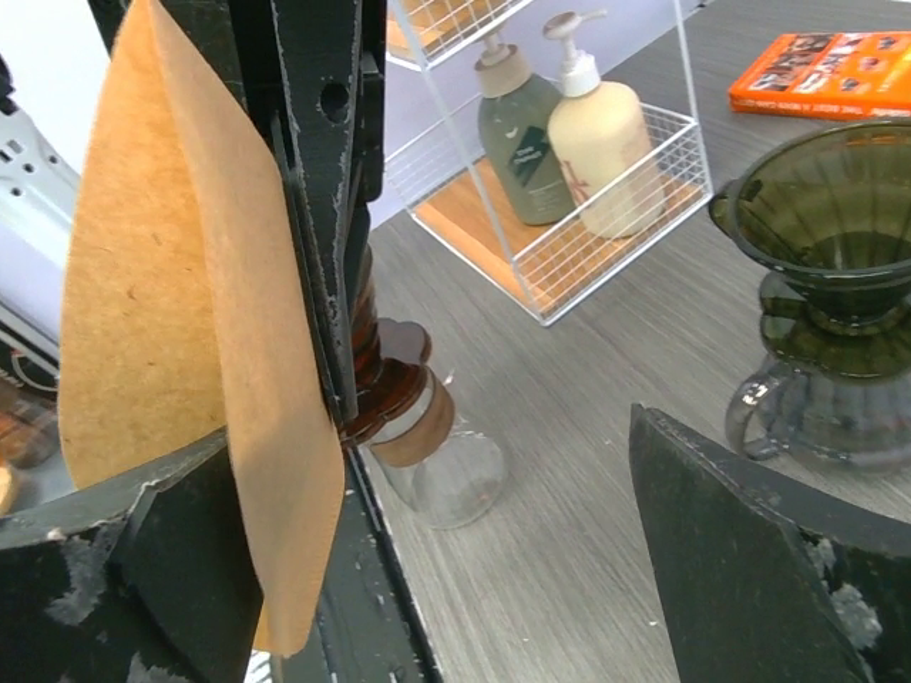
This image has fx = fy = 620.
(1) To keep a tool well away from the dark green dripper, on which side of the brown paper filter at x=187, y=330 should it wait, left or right in the image?
A. right
B. left
Solution: B. left
(2) In top-left-origin pixel coordinates, would checking whether the y of the dark green dripper is below the y of the brown paper filter numerically return true?
A. no
B. yes
Solution: B. yes
(3) Would nudging the camera rightward bring the brown paper filter closer to the middle of the view?
A. no
B. yes
Solution: A. no
(4) Suppose the lens is sharp at the distance of the dark green dripper. Is the brown paper filter blurry from being in front of the focus or behind the focus?
A. in front of the focus
B. behind the focus
Solution: A. in front of the focus
(5) Measuring distance in pixels from the image's bottom edge, which of the brown paper filter or the dark green dripper is farther?
A. the dark green dripper
B. the brown paper filter
Solution: A. the dark green dripper
(6) A shout from the camera bounces off each object. Which of the brown paper filter or the dark green dripper sends its echo back quicker?
A. the dark green dripper
B. the brown paper filter
Solution: B. the brown paper filter
